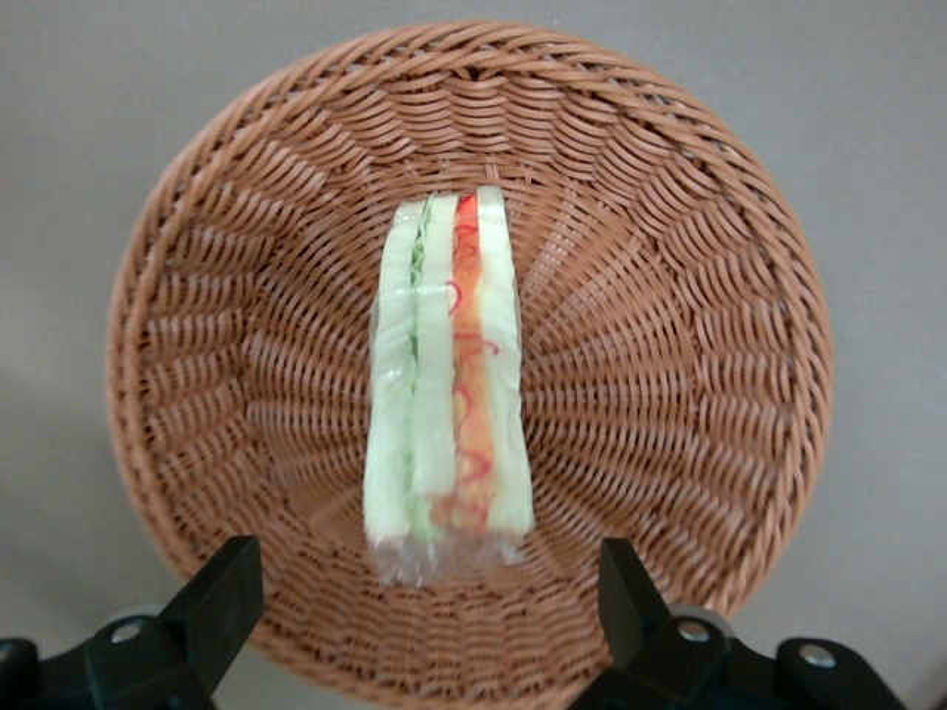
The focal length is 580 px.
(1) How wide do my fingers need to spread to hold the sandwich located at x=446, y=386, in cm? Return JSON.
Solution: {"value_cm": 4.8}
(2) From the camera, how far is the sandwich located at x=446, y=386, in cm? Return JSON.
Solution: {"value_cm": 17.6}
